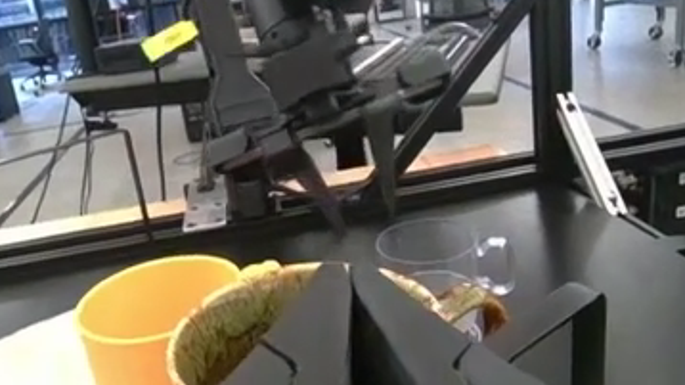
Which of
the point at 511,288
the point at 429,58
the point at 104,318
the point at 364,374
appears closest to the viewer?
the point at 364,374

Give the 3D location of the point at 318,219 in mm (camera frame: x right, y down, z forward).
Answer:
(-29, 31, 714)

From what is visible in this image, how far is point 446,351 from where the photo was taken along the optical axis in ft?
0.241

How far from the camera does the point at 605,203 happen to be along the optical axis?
0.660 metres

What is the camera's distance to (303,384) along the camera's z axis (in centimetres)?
6.4

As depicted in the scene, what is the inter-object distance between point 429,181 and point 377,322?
69.7 centimetres

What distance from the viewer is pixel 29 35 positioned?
4742mm

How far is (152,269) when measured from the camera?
0.342 meters

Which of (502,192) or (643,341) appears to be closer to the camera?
(643,341)

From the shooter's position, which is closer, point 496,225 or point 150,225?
point 496,225

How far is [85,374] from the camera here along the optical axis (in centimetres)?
40.6

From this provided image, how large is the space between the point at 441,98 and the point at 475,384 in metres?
0.664

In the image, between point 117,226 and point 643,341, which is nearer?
point 643,341

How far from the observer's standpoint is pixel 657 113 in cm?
324.4

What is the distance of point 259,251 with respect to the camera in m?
0.666

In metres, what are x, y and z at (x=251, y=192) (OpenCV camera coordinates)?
(-0.106, 0.000, 0.707)

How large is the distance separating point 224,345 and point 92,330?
97 millimetres

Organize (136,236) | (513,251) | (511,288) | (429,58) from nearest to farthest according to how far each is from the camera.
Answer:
(429,58) < (511,288) < (513,251) < (136,236)

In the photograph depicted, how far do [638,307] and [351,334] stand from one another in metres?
0.471

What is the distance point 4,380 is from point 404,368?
0.427 metres

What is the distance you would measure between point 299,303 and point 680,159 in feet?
2.621

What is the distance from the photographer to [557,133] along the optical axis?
725 mm

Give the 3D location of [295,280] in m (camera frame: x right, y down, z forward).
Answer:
(-0.021, 0.038, 0.269)
